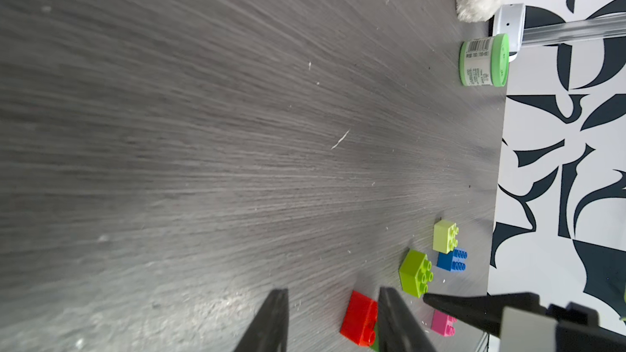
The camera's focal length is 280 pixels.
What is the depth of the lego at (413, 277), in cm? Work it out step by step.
True size ≈ 4.2 cm
Edge pixels: (407, 292), (424, 254)
Apparent size = √((424 - 407)² + (292 - 254)²) = 42 px
Distance = focal length × true size / apparent size = 280 × 4.2 / 42 = 28.0 cm
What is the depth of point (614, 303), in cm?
61.3
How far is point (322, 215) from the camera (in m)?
0.198
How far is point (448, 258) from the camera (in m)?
0.387
